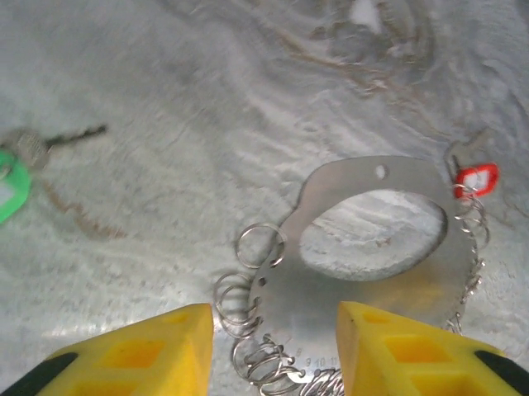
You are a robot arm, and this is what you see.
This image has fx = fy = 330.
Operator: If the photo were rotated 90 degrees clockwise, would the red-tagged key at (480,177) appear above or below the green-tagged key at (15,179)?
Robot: below
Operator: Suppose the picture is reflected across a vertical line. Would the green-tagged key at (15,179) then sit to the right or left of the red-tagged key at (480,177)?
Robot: right
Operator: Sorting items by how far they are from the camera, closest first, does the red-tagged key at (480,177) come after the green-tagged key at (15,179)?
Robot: yes
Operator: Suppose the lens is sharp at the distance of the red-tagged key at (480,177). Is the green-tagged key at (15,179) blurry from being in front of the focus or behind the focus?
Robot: in front of the focus
